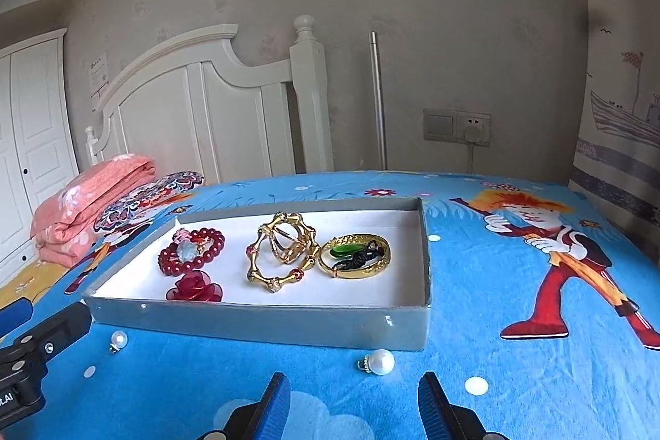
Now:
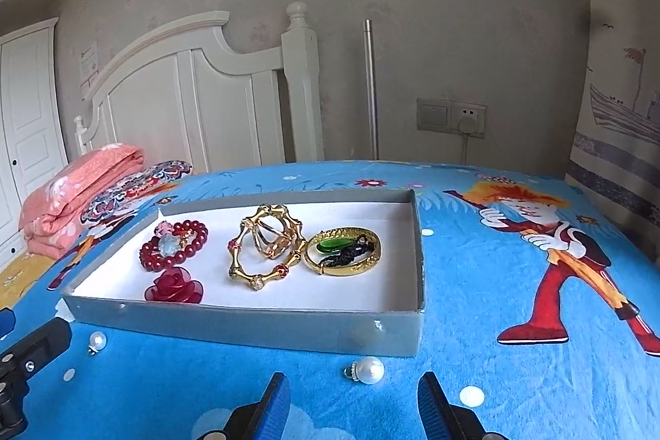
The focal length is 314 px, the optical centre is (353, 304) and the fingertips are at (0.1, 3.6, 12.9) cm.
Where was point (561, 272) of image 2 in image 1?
[563, 273]
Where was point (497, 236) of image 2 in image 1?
[501, 241]
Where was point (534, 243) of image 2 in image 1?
[536, 246]
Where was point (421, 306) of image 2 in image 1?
[428, 302]
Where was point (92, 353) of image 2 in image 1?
[113, 351]
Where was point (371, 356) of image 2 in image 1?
[382, 349]
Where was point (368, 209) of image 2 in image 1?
[378, 216]
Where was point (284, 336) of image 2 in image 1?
[300, 333]
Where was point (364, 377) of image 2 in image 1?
[375, 368]
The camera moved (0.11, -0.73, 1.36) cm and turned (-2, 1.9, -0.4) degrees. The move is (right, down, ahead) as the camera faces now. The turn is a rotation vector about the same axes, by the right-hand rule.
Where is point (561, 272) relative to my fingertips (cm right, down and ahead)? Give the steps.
Match in image 1: (563, 273)
Lens distortion: too large to triangulate
Depth: about 22.0 cm
Right of the camera: about 17.5 cm
Down from the camera: about -2.7 cm
From the fingertips = (right, down, depth) - fingertips = (17.5, -2.7, 22.0) - (0.1, 3.6, 12.9) = (17.4, -6.3, 9.1) cm
Is that point where the fingertips would close? no
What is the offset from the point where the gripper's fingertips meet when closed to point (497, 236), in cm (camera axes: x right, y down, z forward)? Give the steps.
Match in image 1: (501, 241)
Lens distortion: too large to triangulate
Depth: about 26.3 cm
Right of the camera: about 13.2 cm
Down from the camera: about -6.3 cm
From the fingertips = (right, down, depth) - fingertips = (13.2, -6.3, 26.3) - (0.1, 3.6, 12.9) = (13.1, -9.9, 13.4) cm
Is that point where the fingertips would close? no
